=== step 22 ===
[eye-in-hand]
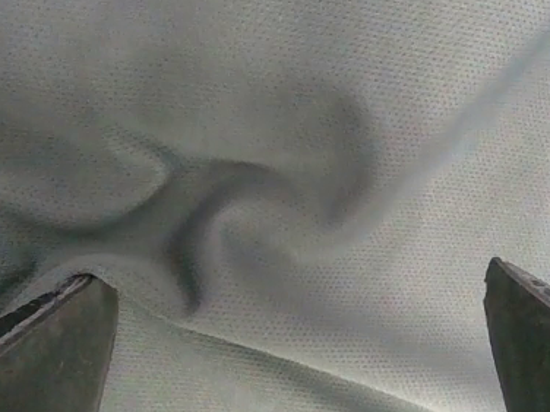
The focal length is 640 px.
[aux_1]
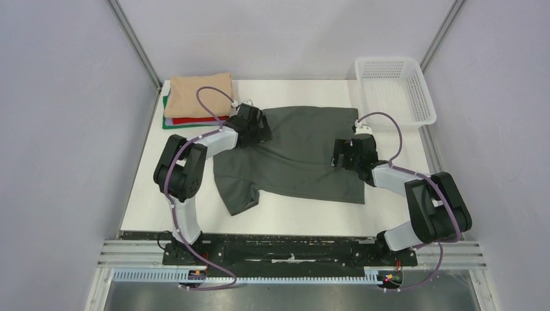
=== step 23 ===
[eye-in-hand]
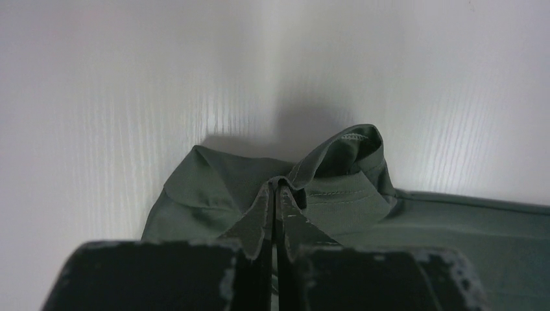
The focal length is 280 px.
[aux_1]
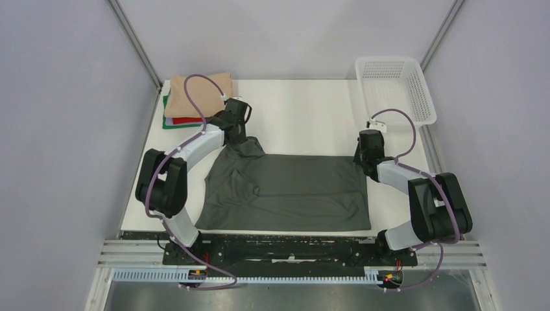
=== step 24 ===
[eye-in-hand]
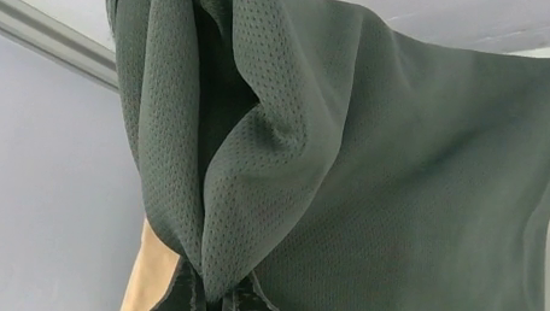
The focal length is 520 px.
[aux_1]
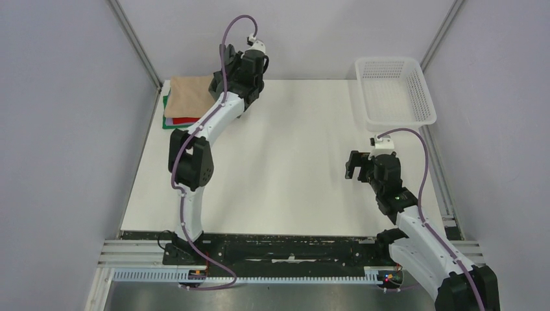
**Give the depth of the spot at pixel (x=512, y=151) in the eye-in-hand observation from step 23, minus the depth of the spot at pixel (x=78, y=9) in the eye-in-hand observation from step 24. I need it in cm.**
-28 cm

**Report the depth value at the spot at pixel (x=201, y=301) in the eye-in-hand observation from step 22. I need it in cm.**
17 cm

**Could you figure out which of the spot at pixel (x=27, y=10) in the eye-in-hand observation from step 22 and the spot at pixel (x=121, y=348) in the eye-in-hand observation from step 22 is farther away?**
the spot at pixel (x=121, y=348) in the eye-in-hand observation from step 22

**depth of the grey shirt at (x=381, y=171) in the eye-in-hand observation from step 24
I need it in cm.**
19 cm

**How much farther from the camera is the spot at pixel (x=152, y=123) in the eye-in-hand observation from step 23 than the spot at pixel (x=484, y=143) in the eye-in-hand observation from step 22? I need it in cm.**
4 cm

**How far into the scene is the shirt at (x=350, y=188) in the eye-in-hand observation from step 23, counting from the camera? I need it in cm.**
20 cm

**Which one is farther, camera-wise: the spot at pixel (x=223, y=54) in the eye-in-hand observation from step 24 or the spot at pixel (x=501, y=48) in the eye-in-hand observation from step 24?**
the spot at pixel (x=501, y=48) in the eye-in-hand observation from step 24

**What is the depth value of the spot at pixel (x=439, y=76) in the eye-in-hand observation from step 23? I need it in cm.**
20 cm

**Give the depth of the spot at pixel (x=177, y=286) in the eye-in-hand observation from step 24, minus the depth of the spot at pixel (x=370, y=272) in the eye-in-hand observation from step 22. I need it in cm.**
-7 cm

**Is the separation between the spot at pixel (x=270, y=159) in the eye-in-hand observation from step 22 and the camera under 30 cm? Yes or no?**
yes

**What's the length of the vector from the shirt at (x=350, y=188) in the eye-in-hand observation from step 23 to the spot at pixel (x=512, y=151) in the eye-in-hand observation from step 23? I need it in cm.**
13 cm

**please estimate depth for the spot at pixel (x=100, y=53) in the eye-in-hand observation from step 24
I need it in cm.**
56 cm

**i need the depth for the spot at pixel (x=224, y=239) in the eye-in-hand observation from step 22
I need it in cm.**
16 cm

